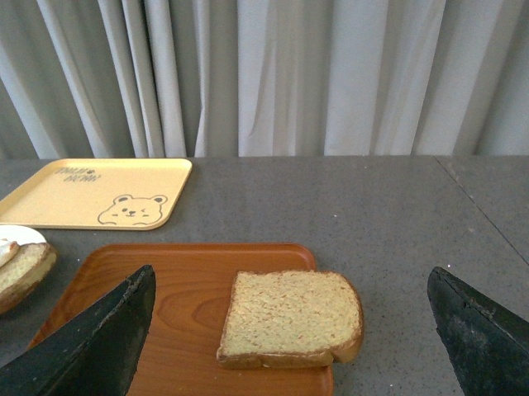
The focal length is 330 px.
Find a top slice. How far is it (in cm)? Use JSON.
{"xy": [291, 318], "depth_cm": 34.1}
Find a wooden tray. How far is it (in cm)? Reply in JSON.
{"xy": [195, 274], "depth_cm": 42.7}
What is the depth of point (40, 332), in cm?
34.7
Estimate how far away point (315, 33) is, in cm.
58.3
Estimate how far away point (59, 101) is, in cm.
67.9
